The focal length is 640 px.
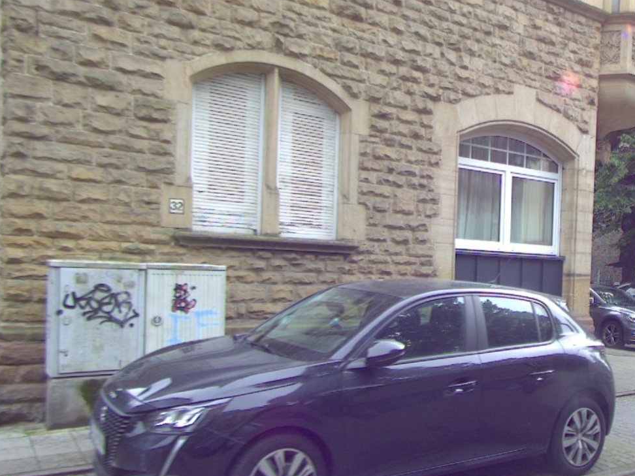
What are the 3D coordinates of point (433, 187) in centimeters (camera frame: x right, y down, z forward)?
(152, -64, 829)

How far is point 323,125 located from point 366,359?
4356 millimetres

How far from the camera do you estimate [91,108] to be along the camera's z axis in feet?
21.1

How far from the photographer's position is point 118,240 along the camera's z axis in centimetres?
646

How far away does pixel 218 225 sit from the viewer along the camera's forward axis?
7.14 meters

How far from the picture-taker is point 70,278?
588 cm

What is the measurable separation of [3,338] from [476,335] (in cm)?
410

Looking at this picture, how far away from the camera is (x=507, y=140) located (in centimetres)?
983

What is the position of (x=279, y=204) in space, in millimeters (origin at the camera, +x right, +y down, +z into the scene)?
(-398, -360, 7474)

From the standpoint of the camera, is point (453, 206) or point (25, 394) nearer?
point (25, 394)

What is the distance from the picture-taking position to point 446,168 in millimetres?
8377

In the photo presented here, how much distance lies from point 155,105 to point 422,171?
10.8 ft

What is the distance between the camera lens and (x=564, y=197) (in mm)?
9572

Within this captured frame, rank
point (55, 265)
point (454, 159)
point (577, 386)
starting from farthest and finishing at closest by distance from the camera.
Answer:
point (454, 159) > point (55, 265) > point (577, 386)

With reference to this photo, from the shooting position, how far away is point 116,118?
652 centimetres

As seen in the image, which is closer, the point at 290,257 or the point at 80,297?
the point at 80,297

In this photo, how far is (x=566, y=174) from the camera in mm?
9590

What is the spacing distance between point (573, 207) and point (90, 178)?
22.3 feet

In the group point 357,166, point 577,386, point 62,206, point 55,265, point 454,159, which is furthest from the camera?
point 454,159

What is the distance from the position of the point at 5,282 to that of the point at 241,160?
2556mm

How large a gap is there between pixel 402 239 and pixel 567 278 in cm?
320

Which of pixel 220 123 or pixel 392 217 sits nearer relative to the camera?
pixel 220 123

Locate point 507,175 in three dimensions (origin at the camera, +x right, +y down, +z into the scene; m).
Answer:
(2.93, -0.93, 9.69)
